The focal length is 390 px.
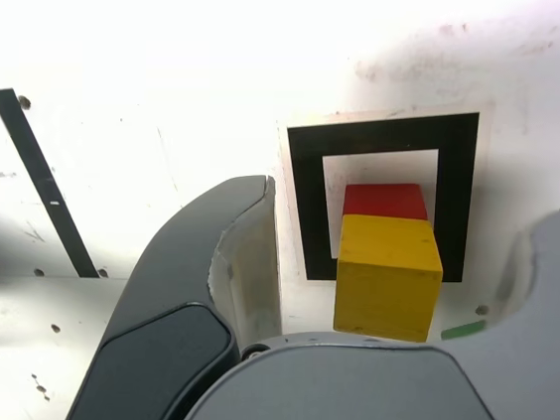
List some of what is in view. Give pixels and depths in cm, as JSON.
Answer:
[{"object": "yellow cube", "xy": [388, 279], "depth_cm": 15.5}]

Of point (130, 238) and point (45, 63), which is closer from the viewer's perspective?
point (45, 63)

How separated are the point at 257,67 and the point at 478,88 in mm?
110

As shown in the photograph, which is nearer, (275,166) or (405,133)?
(405,133)

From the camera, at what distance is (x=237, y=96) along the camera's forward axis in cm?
21.4

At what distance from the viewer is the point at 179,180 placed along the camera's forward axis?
24.7cm

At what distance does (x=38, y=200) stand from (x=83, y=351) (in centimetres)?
16.6

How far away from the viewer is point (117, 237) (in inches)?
11.10

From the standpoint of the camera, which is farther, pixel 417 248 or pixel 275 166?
pixel 275 166

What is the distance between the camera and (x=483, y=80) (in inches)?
7.35

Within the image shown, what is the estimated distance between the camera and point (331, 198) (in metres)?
0.23

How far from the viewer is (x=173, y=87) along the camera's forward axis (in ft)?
0.72

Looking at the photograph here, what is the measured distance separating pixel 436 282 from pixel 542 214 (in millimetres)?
106

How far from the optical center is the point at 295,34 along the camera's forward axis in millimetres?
193

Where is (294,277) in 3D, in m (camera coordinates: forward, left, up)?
(0.268, -0.010, -0.047)

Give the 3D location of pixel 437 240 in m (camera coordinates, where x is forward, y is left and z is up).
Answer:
(0.232, -0.094, -0.018)

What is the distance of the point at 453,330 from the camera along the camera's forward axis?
0.857ft

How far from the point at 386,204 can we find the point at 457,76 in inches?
2.72
